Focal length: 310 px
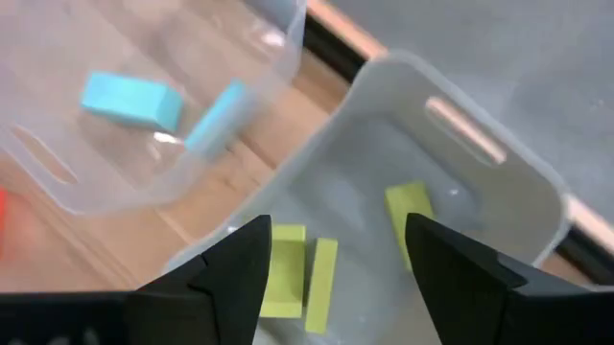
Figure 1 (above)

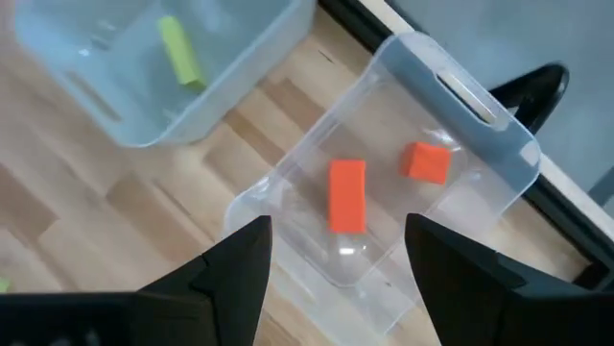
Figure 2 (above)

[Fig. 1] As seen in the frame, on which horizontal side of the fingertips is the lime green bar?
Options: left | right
right
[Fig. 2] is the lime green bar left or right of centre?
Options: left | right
left
